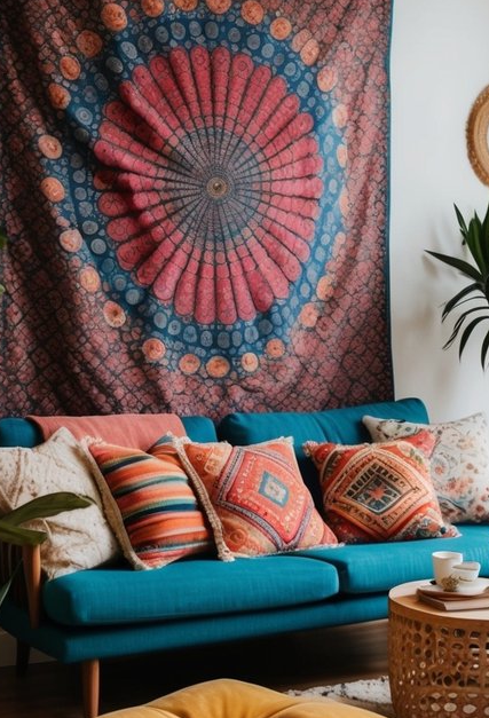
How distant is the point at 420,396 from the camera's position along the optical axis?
500 cm

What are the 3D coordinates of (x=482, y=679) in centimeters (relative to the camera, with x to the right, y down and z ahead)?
(61, 82, 307)

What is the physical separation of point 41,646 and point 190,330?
1.40m

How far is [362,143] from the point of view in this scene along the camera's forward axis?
4772 millimetres

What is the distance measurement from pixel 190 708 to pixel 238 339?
1.84 m

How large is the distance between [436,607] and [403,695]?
0.25 metres

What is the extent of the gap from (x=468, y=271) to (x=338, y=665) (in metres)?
1.73

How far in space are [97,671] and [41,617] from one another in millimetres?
226

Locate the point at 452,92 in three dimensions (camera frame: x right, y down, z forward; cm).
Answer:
(90, -115, 509)

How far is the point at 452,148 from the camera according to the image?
5091 millimetres

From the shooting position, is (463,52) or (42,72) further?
(463,52)

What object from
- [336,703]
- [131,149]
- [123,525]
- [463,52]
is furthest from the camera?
[463,52]

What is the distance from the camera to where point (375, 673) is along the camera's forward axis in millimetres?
3835

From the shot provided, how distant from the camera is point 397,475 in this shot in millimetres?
4023

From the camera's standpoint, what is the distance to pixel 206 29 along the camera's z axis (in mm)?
4356

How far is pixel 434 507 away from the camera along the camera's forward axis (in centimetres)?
404

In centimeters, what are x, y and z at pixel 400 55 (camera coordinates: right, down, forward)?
(65, -127, 492)

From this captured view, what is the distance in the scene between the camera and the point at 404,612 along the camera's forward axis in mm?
3166

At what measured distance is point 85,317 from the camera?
13.4ft

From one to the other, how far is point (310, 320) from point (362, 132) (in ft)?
2.66

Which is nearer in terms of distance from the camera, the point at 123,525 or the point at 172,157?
the point at 123,525

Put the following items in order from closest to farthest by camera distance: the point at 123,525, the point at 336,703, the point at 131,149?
1. the point at 336,703
2. the point at 123,525
3. the point at 131,149

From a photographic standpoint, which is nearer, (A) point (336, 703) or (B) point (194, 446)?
(A) point (336, 703)
